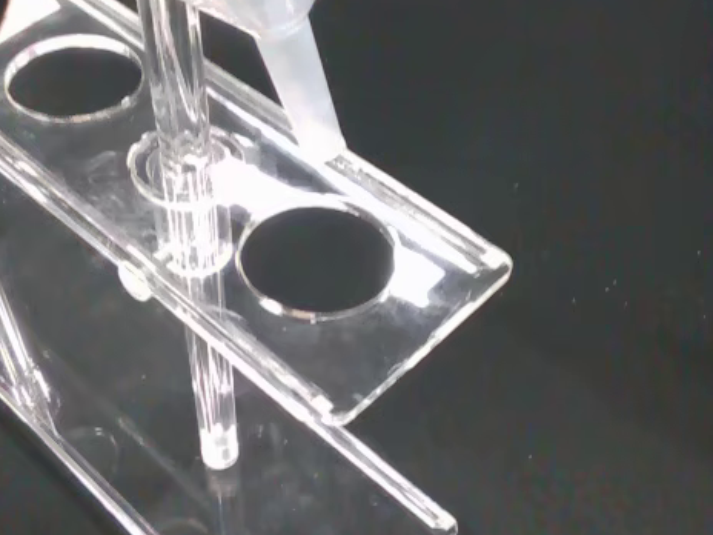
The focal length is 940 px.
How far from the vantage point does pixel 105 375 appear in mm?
446

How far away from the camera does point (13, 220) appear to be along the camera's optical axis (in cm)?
51.4

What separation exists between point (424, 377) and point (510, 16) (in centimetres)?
32.6

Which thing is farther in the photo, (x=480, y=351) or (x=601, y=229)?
(x=601, y=229)

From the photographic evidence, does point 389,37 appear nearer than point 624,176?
No

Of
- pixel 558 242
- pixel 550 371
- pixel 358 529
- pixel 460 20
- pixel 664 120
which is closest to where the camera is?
pixel 358 529

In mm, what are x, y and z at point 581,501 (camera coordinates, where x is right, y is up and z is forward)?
(97, -102, 416)

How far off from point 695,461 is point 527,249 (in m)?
0.141

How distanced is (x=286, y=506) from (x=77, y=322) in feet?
0.484

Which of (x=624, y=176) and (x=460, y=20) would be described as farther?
(x=460, y=20)

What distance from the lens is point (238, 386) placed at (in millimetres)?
445

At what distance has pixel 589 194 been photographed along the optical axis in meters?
0.549

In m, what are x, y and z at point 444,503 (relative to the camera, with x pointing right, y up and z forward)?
(0.038, -0.102, 0.411)

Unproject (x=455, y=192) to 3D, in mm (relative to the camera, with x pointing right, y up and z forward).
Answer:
(57, 43, 546)

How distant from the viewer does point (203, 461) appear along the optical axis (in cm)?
41.8

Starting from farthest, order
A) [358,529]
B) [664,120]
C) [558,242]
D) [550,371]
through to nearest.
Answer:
[664,120] → [558,242] → [550,371] → [358,529]

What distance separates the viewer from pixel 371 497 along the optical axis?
0.410 meters

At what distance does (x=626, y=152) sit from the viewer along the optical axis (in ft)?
1.889

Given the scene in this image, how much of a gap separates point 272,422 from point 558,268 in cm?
18.0

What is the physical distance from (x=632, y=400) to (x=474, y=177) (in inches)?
6.53

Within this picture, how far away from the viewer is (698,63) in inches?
25.19

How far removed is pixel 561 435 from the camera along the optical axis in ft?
1.437

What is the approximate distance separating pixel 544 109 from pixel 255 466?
311 mm
